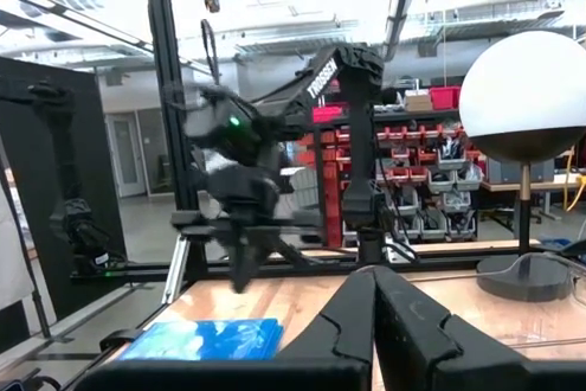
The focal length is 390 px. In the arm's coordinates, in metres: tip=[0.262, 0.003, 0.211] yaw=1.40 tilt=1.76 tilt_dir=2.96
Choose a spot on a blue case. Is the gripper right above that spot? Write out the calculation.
Blue case: at (231, 339)
Where the gripper would land: below the picture
Error right in the picture ~ -0.156 m
Error up in the picture ~ 0.344 m
Picture right, in the arm's axes = (cos(yaw), sin(yaw)) = (cos(1.40), sin(1.40)) = (0.170, 0.985)
Picture up, in the arm's axes = (-sin(yaw), cos(yaw)) = (-0.985, 0.170)
Move = error right * picture right + error up * picture up = -0.156 * (0.170, 0.985) + 0.344 * (-0.985, 0.170) = (-0.365, -0.095) m
New position = tip + move = (0.262, 0.003) + (-0.365, -0.095) = (-0.103, -0.092) m
Length of the move = sqrt((-0.365)**2 + (-0.095)**2) = 0.377 m
Lined up (within 0.02 m)? 0.377 >= 0.02, so no
